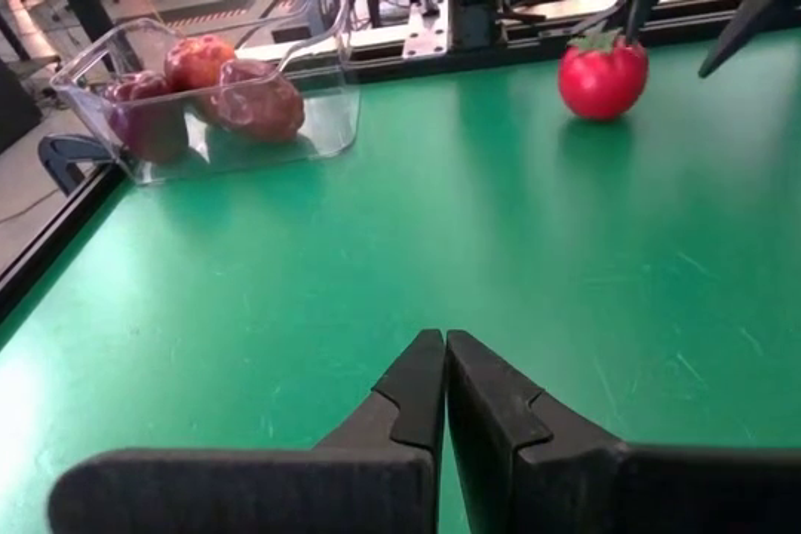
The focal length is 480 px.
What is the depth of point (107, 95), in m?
0.417
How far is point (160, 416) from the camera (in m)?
0.274
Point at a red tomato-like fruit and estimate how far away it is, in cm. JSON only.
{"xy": [602, 67], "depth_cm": 37.2}
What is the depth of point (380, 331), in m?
0.291
